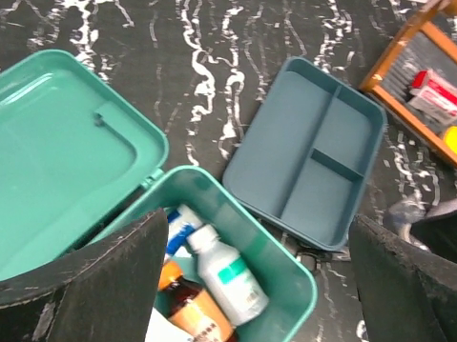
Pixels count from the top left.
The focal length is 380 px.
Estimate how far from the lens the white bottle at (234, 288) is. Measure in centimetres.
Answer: About 35.5 centimetres from the camera.
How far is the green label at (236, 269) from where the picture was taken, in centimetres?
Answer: Looks like 36.0 centimetres.
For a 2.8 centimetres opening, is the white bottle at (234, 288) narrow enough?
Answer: no
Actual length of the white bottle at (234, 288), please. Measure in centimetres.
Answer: It's 9.9 centimetres long.
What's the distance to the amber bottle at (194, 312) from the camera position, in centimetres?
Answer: About 33.9 centimetres from the camera.
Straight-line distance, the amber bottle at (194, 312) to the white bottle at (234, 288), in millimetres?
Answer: Approximately 43 millimetres.
